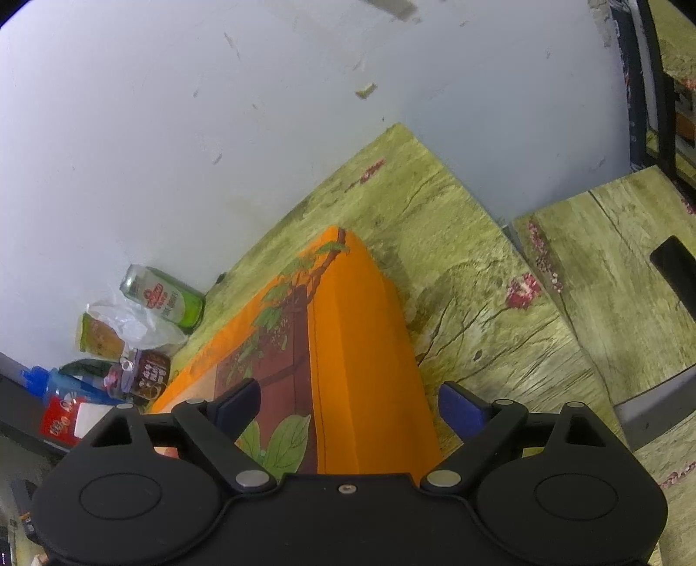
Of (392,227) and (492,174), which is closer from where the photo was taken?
(392,227)

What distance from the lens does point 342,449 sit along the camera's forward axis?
12.2 centimetres

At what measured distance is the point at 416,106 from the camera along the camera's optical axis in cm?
40.0

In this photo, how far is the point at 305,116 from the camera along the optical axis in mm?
392

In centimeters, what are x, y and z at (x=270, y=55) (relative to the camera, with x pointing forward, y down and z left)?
(31.7, -31.9, 10.2)

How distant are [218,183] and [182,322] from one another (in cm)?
27.0

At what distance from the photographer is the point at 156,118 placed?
342 millimetres

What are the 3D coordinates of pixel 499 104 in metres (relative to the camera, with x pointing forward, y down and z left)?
(0.401, -0.315, -0.235)

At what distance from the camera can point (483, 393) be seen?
187mm

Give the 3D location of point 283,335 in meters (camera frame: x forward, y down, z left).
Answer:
(0.184, 0.018, 0.038)

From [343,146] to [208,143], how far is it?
19.7 centimetres

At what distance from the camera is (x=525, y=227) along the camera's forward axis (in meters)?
0.56

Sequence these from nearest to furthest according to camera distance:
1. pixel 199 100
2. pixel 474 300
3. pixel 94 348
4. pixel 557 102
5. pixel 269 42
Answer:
pixel 474 300 < pixel 269 42 < pixel 199 100 < pixel 557 102 < pixel 94 348

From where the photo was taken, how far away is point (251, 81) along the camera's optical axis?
1.110ft

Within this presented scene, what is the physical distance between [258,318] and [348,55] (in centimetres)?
36.0

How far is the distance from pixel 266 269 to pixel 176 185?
20.0cm

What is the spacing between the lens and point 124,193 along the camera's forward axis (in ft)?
1.34

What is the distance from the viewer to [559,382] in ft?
0.52

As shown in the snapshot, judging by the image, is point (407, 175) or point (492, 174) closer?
point (407, 175)

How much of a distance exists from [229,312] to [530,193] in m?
0.59

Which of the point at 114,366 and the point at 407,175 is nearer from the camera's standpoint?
the point at 407,175

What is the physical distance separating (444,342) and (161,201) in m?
0.47

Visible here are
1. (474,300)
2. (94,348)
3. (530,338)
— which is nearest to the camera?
(530,338)
